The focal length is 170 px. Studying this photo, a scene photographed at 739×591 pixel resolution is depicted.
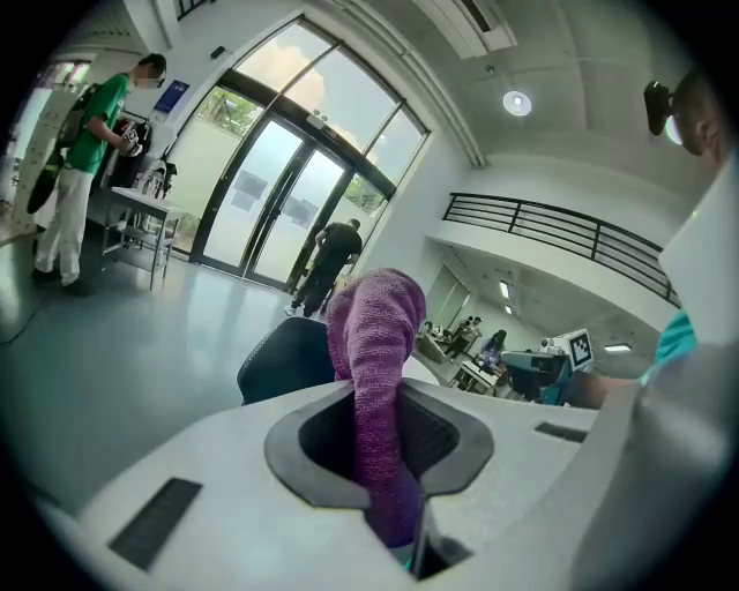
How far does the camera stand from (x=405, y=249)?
3579mm

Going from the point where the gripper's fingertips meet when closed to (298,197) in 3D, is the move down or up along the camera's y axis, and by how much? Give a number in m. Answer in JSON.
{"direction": "up", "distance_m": 1.499}

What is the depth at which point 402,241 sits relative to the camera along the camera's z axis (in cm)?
343.1

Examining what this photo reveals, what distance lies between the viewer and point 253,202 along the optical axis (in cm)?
203.2

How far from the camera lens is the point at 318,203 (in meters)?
2.564

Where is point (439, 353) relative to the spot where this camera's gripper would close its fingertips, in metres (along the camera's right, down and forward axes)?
(1.774, 1.566, 4.172)

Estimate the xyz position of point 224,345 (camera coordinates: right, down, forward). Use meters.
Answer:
(-1.191, 0.433, 1.136)

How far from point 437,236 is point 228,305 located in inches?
150.85

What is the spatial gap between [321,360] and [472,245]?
3.322 metres

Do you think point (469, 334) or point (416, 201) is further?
point (469, 334)

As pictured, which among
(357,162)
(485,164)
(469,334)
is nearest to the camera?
(357,162)

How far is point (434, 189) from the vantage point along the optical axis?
3305 mm

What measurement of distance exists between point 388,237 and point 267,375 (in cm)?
312.8

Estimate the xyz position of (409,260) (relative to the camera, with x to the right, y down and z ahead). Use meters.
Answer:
(0.830, -0.709, 3.750)

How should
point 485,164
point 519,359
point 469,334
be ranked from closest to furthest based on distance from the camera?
point 519,359 → point 485,164 → point 469,334

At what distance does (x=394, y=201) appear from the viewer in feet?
10.076

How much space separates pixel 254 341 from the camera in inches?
55.42

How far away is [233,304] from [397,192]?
3247 mm

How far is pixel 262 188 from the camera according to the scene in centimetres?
202.0

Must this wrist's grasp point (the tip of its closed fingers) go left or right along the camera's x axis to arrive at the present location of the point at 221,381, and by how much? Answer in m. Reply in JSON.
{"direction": "left", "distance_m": 0.996}

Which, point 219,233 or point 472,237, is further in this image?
point 472,237

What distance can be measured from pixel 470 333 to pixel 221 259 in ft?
20.361

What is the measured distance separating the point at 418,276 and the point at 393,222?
1.577 m

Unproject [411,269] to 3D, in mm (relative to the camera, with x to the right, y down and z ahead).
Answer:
(921, -528, 3933)

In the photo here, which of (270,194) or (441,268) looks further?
(441,268)

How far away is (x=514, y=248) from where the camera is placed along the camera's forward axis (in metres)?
2.377

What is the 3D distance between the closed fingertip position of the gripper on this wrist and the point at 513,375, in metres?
0.326
